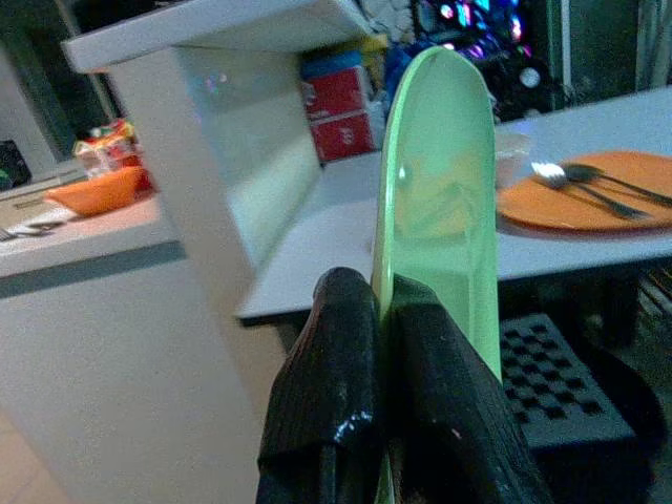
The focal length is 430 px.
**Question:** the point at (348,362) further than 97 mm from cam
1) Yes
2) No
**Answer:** 2

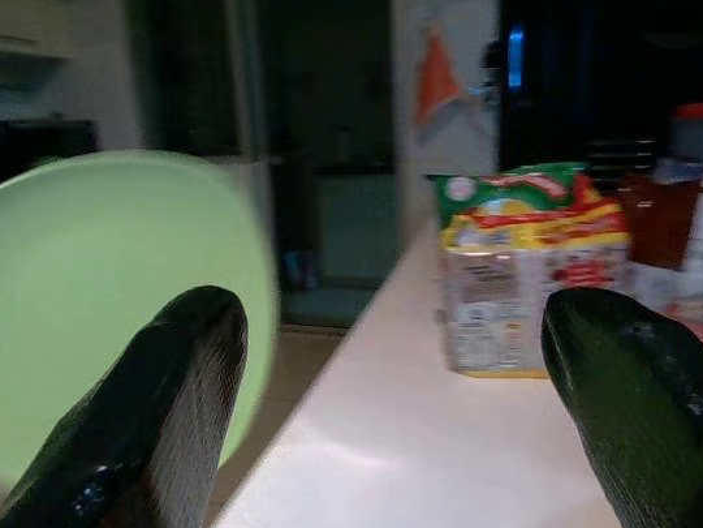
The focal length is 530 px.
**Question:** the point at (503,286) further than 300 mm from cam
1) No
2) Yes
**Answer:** 2

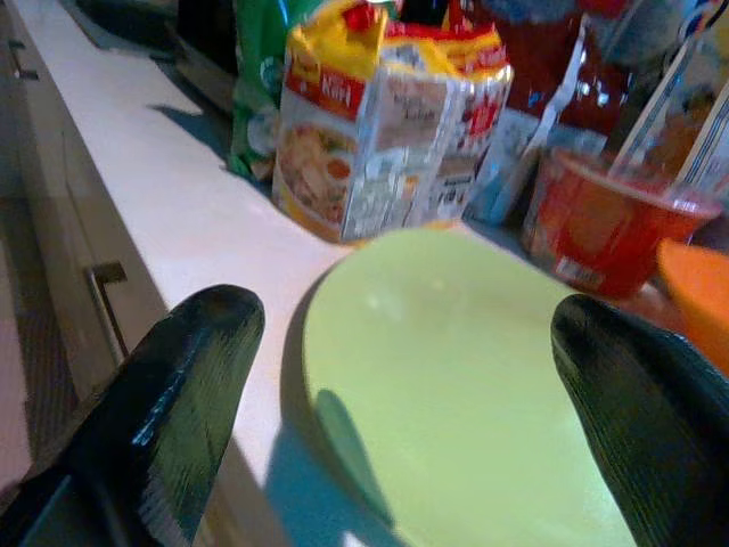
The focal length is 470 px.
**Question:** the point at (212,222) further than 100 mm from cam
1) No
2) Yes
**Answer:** 2

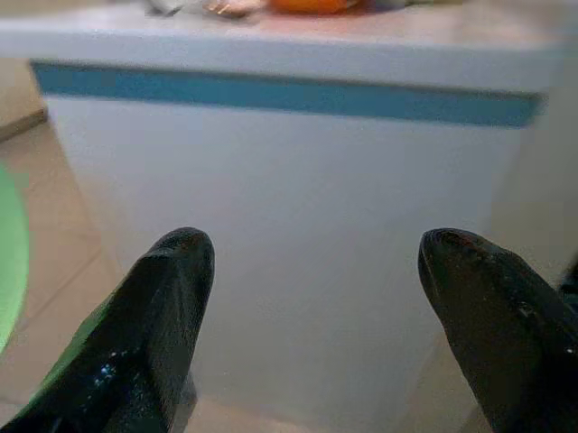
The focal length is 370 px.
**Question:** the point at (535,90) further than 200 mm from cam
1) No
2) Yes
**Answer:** 2

